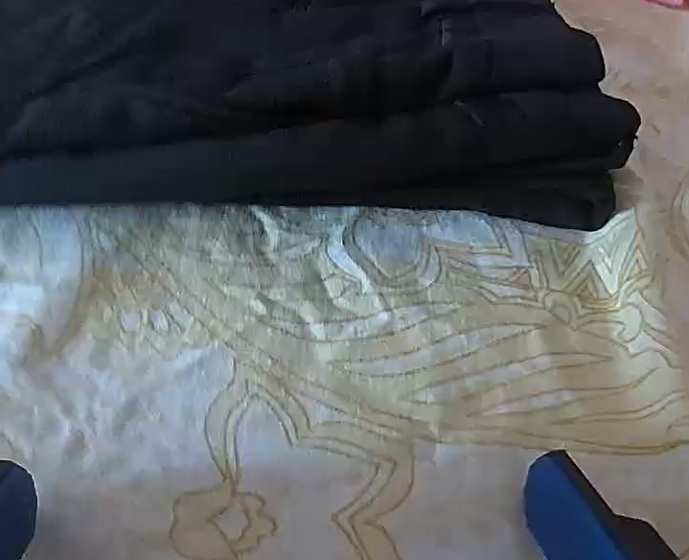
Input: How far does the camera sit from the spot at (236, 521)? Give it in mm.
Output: Roughly 107 mm
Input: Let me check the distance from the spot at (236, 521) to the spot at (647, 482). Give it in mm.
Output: Roughly 86 mm
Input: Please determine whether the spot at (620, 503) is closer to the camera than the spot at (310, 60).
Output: Yes
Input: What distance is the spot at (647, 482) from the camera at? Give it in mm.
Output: Roughly 109 mm
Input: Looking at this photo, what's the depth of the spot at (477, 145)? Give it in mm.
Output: Roughly 147 mm
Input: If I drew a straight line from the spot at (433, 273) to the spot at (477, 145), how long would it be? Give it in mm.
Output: Roughly 35 mm
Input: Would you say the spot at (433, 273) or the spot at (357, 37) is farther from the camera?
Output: The spot at (357, 37)
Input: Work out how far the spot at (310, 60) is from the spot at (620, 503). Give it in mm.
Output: Roughly 143 mm
